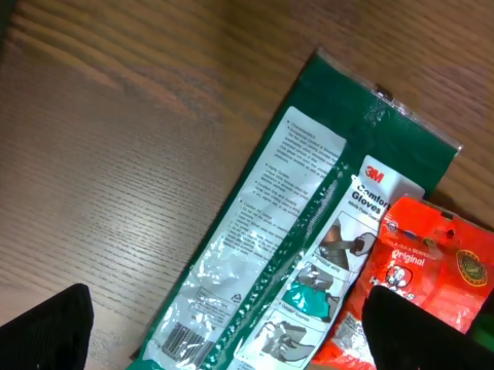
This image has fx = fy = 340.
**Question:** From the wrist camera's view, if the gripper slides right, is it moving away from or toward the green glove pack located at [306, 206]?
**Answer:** toward

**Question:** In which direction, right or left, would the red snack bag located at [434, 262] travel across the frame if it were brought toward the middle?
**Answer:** left

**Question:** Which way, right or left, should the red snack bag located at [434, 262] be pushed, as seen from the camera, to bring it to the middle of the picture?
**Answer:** left

